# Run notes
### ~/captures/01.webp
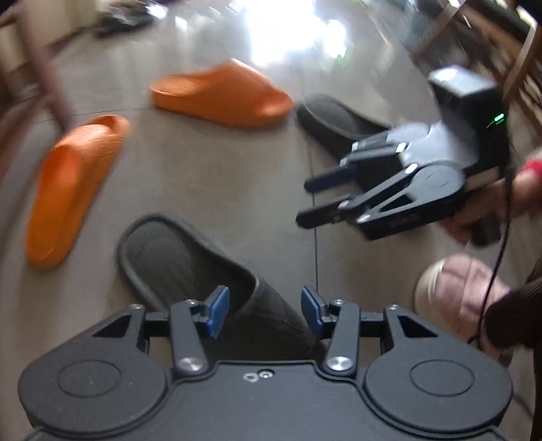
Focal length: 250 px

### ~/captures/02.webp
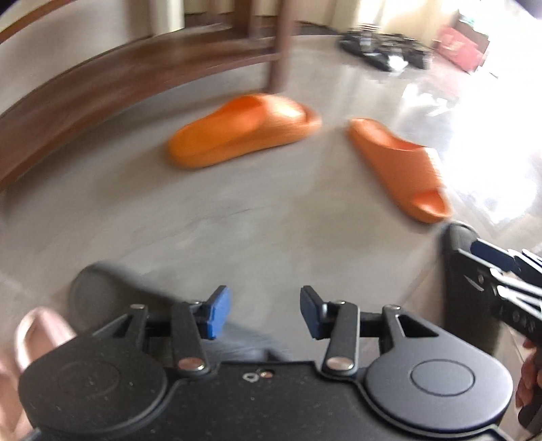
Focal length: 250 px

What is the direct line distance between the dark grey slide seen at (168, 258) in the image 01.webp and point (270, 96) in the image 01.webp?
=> about 0.290 m
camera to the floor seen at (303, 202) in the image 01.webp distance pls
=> about 0.346 m
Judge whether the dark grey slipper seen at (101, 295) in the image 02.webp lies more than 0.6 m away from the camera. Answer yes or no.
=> no
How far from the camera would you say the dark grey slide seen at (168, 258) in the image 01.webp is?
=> about 0.276 m
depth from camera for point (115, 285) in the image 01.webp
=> about 0.262 m
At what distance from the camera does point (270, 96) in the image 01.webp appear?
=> about 0.366 m
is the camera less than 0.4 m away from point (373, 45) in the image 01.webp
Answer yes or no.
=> no
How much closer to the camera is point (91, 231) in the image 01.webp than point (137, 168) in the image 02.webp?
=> 0.073 m
